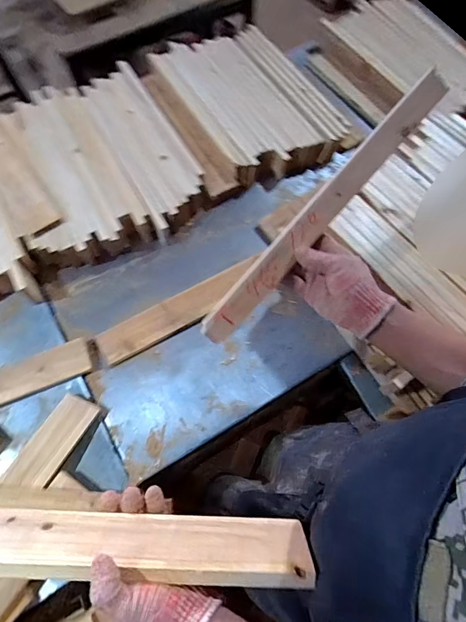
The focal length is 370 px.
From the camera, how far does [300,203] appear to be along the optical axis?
3.175ft

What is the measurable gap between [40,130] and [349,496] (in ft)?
3.75

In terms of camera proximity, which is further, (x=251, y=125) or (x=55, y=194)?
(x=251, y=125)

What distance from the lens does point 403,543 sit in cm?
25.3

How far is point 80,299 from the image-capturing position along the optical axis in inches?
35.44

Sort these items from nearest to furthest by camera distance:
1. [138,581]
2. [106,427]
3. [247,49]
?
[138,581] → [106,427] → [247,49]

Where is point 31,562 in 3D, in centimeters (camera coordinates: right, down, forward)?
(-20.6, 25.7, 38.2)

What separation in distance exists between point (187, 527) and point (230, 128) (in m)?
0.93

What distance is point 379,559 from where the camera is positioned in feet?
0.86

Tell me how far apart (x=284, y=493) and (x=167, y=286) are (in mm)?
585

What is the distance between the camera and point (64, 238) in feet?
2.86

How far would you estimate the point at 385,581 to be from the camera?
24.7cm

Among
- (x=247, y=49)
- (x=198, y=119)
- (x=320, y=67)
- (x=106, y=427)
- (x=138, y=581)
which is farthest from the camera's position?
(x=320, y=67)

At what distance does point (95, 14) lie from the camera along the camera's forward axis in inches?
49.87

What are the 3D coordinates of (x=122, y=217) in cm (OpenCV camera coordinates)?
(-26.6, -22.5, 89.8)

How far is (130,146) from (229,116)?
0.909 ft

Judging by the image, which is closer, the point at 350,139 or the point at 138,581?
the point at 138,581

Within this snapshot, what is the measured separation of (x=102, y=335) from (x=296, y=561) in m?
0.62

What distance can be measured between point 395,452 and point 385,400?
0.53 metres

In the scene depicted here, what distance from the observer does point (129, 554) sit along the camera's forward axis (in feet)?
1.29

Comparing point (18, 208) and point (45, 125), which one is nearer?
point (18, 208)

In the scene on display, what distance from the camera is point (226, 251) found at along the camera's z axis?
97.4 centimetres

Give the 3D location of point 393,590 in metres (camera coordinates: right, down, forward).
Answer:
(0.102, 0.178, 0.237)
